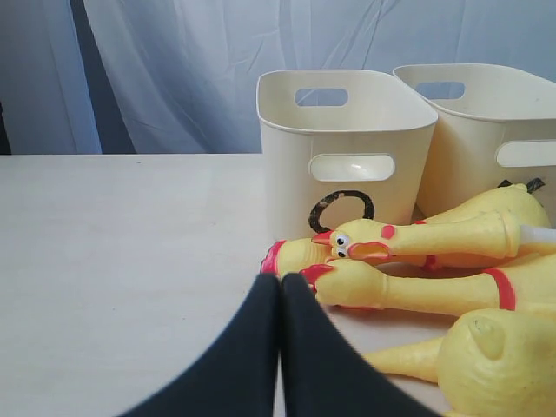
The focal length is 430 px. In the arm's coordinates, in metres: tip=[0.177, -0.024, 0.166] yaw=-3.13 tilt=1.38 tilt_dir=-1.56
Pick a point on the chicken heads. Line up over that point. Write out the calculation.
Chicken heads: at (360, 244)
Spot straight below the gripper: below the image
Offset right in the image ≈ 0.072 m
Offset up in the image ≈ 0.194 m
Image right, in the arm's axes = (cos(yaw), sin(yaw)) = (cos(-3.13), sin(-3.13)) = (-1.000, -0.012)
Image up, in the arm's axes = (-sin(yaw), cos(yaw)) = (0.012, -1.000)
Move = offset right × image right + offset up × image up = 0.072 × (-1.000, -0.012) + 0.194 × (0.012, -1.000) = (-0.070, -0.195) m
Goal = tip + move = (0.177, -0.024) + (-0.070, -0.195) = (0.107, -0.219) m
Distance to move = √((-0.070)² + (-0.195)²) = 0.207 m
Lined up before the move (within 0.02 m)? 0.207 ≥ 0.02, so no
